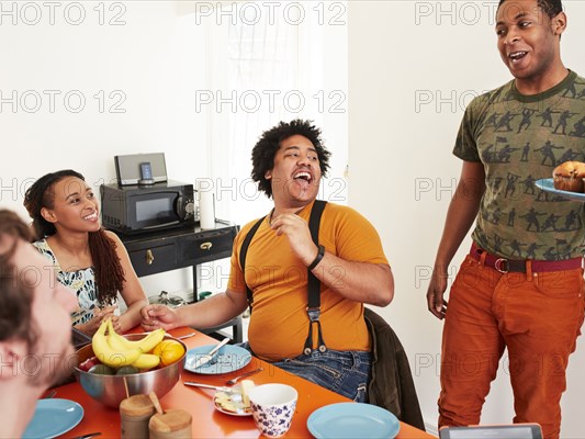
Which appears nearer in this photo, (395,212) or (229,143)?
(395,212)

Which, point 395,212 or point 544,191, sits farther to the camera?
point 395,212

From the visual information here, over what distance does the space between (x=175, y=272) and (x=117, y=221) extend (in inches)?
31.3

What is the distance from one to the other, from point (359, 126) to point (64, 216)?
4.85ft

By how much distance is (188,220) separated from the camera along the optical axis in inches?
149

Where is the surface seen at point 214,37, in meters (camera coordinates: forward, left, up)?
(4.19, 0.54, 1.26)

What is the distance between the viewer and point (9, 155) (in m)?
3.39

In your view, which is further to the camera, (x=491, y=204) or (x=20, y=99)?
(x=20, y=99)

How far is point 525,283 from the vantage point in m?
1.87

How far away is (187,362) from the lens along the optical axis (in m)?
1.64

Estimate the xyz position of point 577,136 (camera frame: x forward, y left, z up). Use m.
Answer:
(1.78, -0.85, 0.25)

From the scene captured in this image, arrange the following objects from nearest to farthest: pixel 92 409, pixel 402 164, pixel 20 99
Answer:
pixel 92 409, pixel 402 164, pixel 20 99

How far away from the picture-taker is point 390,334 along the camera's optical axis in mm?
1895

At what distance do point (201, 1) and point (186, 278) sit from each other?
6.14 ft

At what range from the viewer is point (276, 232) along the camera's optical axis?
2017mm

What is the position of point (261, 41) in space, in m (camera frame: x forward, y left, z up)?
(4.21, 0.21, 1.24)

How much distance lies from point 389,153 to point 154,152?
178cm

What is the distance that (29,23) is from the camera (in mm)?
3399

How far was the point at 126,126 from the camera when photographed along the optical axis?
3869mm

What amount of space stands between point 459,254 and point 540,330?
2.61 ft

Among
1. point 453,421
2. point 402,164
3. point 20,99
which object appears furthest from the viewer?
point 20,99

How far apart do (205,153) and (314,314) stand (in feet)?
8.47

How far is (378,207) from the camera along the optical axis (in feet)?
9.86
